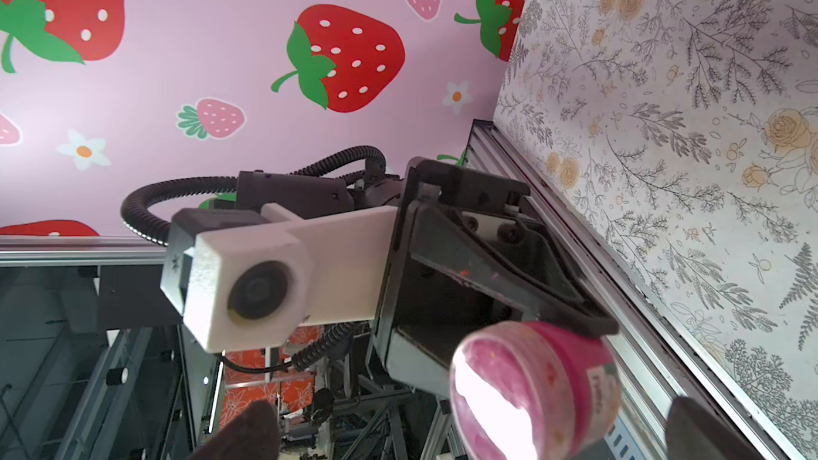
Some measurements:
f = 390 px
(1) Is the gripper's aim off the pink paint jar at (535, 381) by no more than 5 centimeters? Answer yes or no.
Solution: Yes
